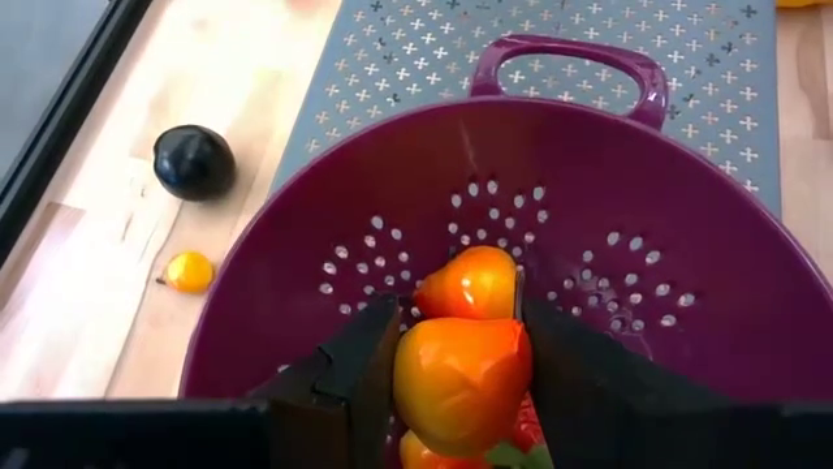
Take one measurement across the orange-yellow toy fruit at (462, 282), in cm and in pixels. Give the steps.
Actual size ≈ 3.0 cm
Opposite edges: (423, 282), (514, 282)
Apparent size = 514 - 423 = 91 px
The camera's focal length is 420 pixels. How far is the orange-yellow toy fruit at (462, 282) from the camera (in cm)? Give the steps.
Depth = focal length × actual size / apparent size = 420 × 3.0 / 91 = 13.8 cm
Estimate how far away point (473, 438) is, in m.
0.09
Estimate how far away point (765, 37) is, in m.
0.20
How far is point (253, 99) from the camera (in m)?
0.38
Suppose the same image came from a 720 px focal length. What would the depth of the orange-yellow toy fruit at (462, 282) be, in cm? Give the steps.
Depth = focal length × actual size / apparent size = 720 × 3.0 / 91 = 23.7 cm
